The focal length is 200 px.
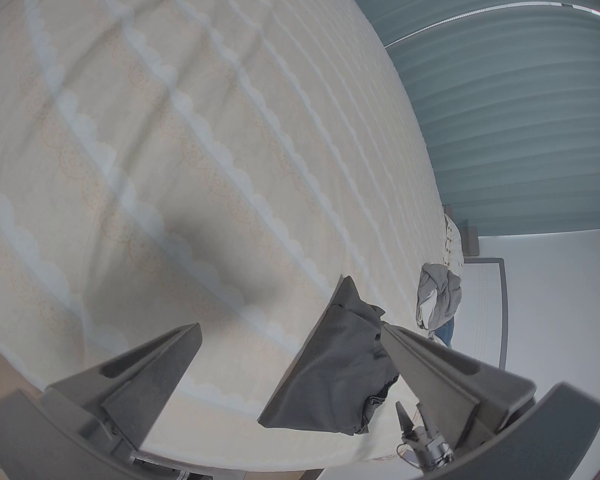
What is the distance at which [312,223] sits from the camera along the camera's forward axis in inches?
8.69

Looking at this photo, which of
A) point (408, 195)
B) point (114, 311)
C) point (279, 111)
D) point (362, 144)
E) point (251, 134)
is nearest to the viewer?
point (114, 311)

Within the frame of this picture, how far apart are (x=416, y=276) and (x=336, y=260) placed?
436 mm

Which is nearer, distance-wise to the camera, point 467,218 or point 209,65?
point 209,65

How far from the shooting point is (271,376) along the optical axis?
171 millimetres

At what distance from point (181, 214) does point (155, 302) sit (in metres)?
0.063

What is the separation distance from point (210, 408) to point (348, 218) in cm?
26.9

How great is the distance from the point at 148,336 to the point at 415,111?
5.502 ft

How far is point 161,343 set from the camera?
0.066 metres

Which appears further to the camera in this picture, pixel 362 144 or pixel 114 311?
pixel 362 144

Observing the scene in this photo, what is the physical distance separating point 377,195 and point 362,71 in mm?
337

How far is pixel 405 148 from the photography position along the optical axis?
0.559m

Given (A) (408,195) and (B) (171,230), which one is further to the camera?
(A) (408,195)

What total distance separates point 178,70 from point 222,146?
0.081 m

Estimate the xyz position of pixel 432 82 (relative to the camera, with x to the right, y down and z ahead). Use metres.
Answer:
(0.882, -1.021, 0.913)

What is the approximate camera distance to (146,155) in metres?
0.104

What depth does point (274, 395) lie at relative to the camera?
0.171 metres

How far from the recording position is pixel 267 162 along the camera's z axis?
0.587 feet

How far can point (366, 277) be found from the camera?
30.7cm

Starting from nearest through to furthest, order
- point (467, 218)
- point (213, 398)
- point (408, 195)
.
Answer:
point (213, 398)
point (408, 195)
point (467, 218)

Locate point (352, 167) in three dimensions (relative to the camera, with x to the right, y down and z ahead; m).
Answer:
(0.082, -0.112, 0.290)

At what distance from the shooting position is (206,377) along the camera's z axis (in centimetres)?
12.7

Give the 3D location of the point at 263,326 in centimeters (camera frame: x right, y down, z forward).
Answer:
(-3.3, 7.9, 16.9)
